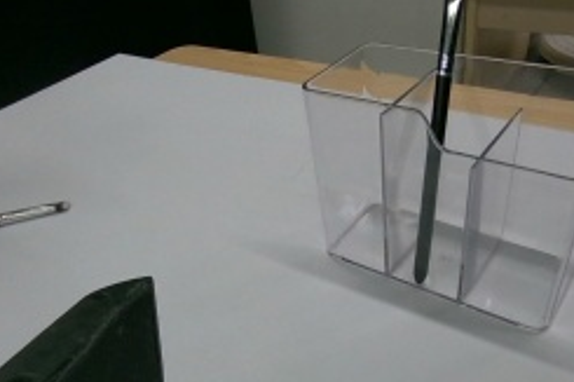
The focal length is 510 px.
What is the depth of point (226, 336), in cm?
25.9
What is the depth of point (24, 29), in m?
1.187
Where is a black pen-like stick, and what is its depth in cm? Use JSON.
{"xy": [429, 195], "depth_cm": 22.3}
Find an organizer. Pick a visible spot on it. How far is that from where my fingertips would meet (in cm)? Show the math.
Where the fingertips would meet: pixel (364, 298), depth: about 11.2 cm
Organizer: pixel (523, 151), depth: about 24.9 cm
Ahead = object depth - fingertip depth = 24.9 - 11.2 = 13.7 cm
Right of the fingertips: about 8.9 cm
Down from the fingertips: about -6.4 cm
Straight-line distance = sqrt(ahead^2 + right^2 + down^2) = sqrt(13.7^2 + 8.9^2 + (-6.4)^2) = 17.5 cm
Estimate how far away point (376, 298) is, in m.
0.267
